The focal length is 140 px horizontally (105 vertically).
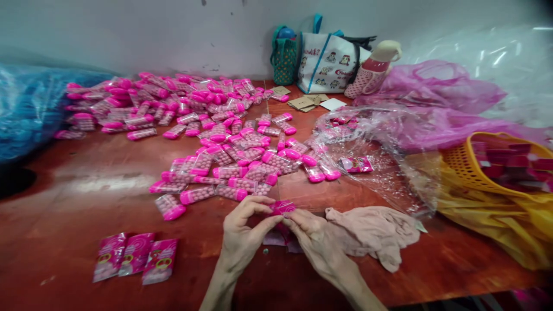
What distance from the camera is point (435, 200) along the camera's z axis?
28.2cm

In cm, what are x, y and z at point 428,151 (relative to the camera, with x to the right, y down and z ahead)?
(29.9, -0.7, 27.1)

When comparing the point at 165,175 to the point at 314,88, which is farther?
the point at 314,88

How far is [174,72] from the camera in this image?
56.5 cm

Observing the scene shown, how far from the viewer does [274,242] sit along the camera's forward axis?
255 millimetres

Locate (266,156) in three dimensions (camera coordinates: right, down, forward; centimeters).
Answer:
(-3.4, 0.7, 33.9)

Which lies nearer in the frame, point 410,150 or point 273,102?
point 410,150

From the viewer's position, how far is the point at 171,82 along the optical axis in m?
0.443

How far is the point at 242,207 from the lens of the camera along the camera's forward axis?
19.9 centimetres

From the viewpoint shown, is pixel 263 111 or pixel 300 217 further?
pixel 263 111

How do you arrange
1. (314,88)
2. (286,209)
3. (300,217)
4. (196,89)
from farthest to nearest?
(314,88), (196,89), (286,209), (300,217)

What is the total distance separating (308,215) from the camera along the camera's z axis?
23.3 cm

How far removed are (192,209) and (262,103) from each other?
501 millimetres

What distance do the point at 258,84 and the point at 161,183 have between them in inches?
25.20

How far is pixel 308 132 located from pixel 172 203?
426mm

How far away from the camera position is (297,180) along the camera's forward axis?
0.340 metres

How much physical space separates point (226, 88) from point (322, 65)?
0.369 meters

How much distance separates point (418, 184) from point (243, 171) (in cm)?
39.6

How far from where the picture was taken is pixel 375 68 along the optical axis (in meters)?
0.438

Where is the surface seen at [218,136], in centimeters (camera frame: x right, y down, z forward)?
(-16.2, -6.5, 36.1)

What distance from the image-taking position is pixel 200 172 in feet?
1.104

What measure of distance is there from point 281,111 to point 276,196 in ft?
1.291

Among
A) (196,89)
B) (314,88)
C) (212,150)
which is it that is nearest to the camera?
(212,150)
